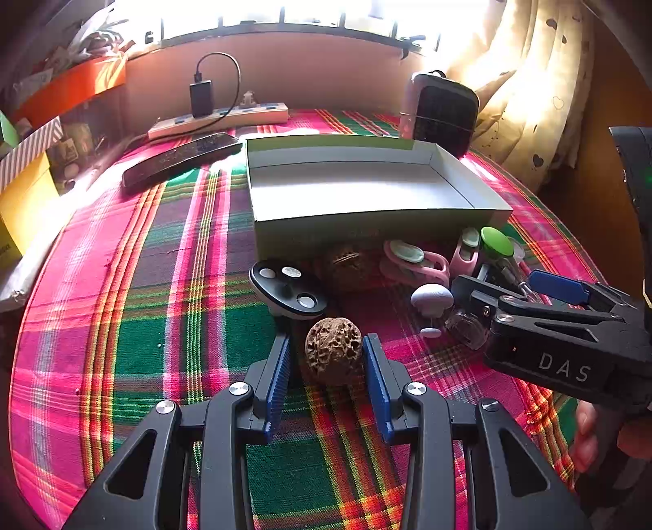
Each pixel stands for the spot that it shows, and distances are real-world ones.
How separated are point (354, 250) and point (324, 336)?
58 millimetres

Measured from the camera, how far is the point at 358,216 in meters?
0.148

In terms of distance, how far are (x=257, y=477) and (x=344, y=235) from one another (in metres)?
0.143

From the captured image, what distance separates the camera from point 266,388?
0.079 m

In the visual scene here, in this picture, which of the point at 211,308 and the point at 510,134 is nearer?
the point at 211,308

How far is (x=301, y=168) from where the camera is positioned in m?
0.245

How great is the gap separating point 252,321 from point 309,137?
0.650 feet

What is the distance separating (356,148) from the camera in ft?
0.836

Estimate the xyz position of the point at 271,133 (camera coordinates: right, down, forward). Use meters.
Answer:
(-0.082, -0.217, 0.329)

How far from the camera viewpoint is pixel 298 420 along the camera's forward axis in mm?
102

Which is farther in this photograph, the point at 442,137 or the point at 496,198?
the point at 442,137

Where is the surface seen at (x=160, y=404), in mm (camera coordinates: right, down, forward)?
(-55, 42, 62)

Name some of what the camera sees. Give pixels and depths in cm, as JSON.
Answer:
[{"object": "walnut", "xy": [333, 351], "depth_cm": 9.9}]

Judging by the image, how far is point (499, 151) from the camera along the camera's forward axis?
59.1cm

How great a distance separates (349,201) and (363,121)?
32.8 centimetres

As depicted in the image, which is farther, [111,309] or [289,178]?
[289,178]

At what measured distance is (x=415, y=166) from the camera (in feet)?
0.935

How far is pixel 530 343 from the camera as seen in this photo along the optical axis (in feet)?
0.204
